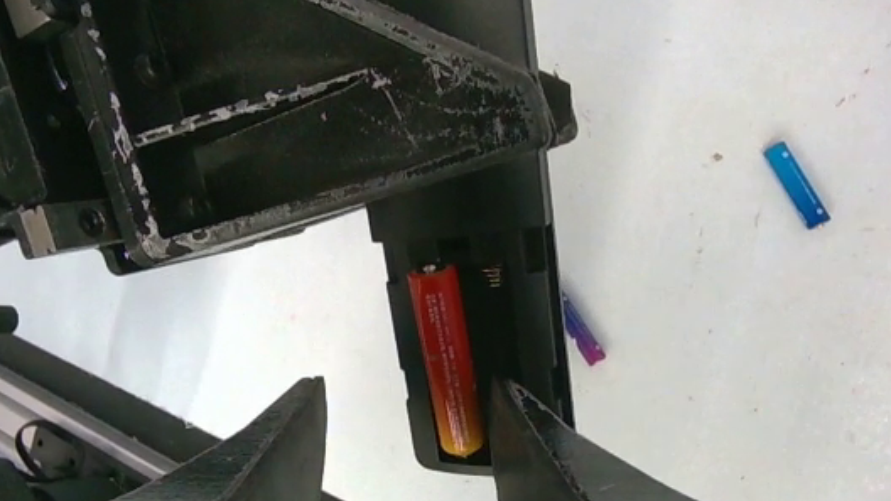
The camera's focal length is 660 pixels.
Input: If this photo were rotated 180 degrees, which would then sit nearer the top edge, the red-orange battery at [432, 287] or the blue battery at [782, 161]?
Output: the red-orange battery
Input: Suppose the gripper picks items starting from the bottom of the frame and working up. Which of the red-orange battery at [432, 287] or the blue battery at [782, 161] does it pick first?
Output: the red-orange battery
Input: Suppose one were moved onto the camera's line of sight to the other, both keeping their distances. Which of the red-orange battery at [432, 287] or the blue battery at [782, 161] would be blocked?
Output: the blue battery
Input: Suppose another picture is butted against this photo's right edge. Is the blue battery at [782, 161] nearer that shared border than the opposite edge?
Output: yes
